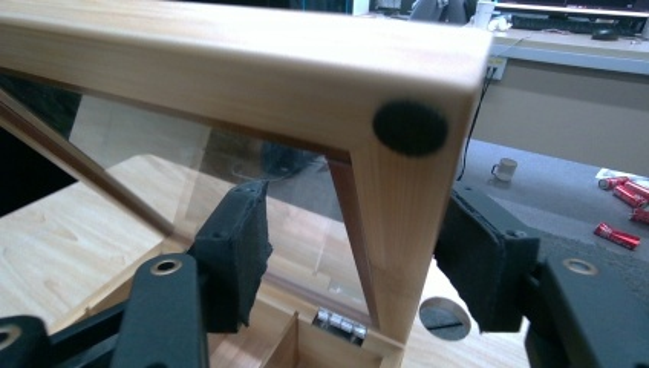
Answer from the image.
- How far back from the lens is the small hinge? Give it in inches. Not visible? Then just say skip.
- approx. 9.2 inches
